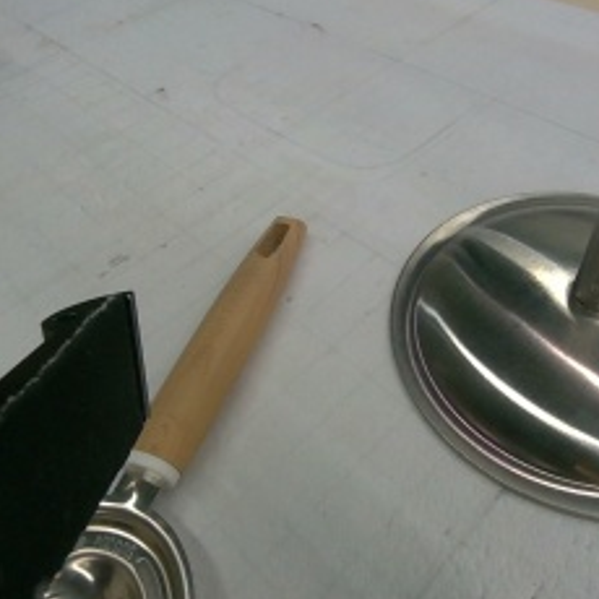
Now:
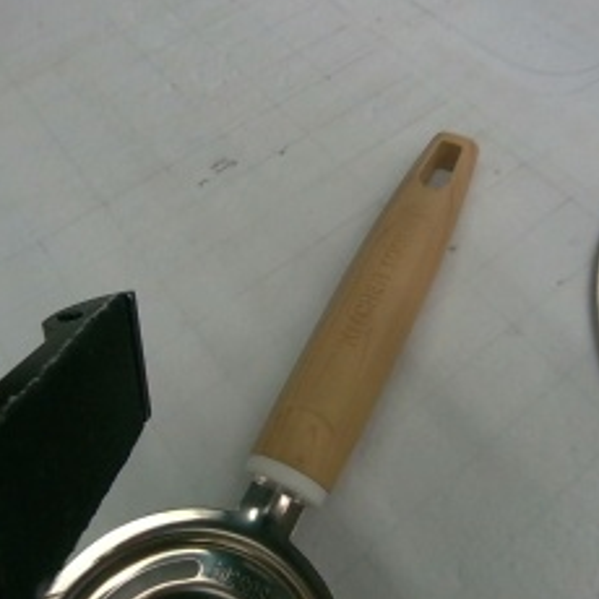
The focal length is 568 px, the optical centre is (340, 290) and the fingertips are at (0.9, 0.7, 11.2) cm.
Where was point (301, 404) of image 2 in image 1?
[158, 410]
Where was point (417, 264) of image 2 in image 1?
[251, 308]
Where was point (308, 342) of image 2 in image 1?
[169, 372]
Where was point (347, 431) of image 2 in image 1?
[195, 427]
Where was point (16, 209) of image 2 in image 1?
out of view
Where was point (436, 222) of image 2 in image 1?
[266, 278]
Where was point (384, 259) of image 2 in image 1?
[224, 307]
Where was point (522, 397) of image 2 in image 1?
[336, 396]
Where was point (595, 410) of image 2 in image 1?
[390, 398]
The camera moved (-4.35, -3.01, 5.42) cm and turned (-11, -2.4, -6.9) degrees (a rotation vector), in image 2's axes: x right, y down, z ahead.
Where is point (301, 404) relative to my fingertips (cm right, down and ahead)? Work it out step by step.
In image 1: (158, 410)
Lens distortion: small
Without the rotation = (158, 410) rotated by (11, 2.4, 6.9) degrees = (181, 278)
Disparity in y = 278 − 404 = -126 px
Pixels from centre = 278 − 290 = -12 px
Depth = (focal length × move down − pixels from centre × move ahead) ÷ disparity = (568 × (-3.01) − (-12) × 5.42) ÷ (-126) = (-1709.68 − (-65.04)) ÷ (-126) = -1644.64 ÷ (-126) = 13.1 cm
Right of the camera = (x − centre x) × depth ÷ focal length = (301 − 340) × 13.1 ÷ 568 = -0.9 cm
Down from the camera = (y − centre y) × depth ÷ focal length = (404 − 290) × 13.1 ÷ 568 = 2.6 cm
Offset = (right, down, depth) − fingertips = (-0.9, 2.6, 13.1) − (0.9, 0.7, 11.2) = (-1.8, 1.9, 1.9) cm
Would closing now pinch that exact spot? no
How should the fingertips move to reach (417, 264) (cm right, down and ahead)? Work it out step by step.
In image 1: (251, 308)
Lens distortion: small
Without the rotation = (251, 308) rotated by (11, 2.4, 6.9) degrees = (279, 189)
Disparity in x = 279 − 417 = -138 px
Pixels from centre = 279 − 340 = -61 px
Depth = (focal length × move right − pixels from centre × move ahead) ÷ disparity = (568 × (-4.35) − (-61) × 5.42) ÷ (-138) = (-2470.8 − (-330.62)) ÷ (-138) = -2140.18 ÷ (-138) = 15.5 cm
Right of the camera = (x − centre x) × depth ÷ focal length = (417 − 340) × 15.5 ÷ 568 = 2.1 cm
Down from the camera = (y − centre y) × depth ÷ focal length = (264 − 290) × 15.5 ÷ 568 = -0.7 cm
Offset = (right, down, depth) − fingertips = (2.1, -0.7, 15.5) − (0.9, 0.7, 11.2) = (1.2, -1.4, 4.3) cm
Would closing now pinch that exact spot? no
